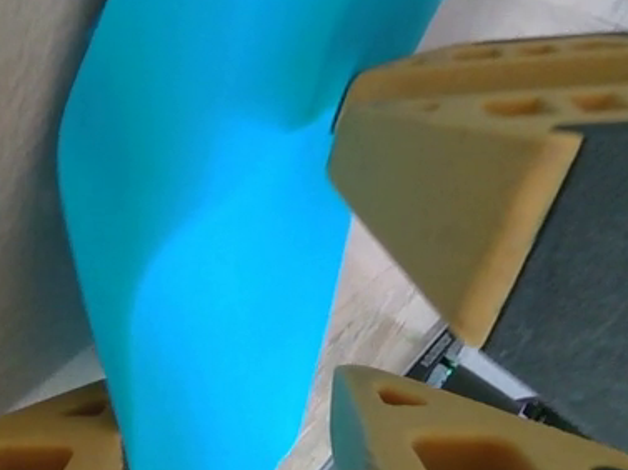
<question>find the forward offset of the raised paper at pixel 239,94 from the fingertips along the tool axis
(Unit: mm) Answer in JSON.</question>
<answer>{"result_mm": 23}</answer>
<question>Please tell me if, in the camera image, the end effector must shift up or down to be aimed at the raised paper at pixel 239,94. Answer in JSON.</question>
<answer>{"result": "up"}</answer>
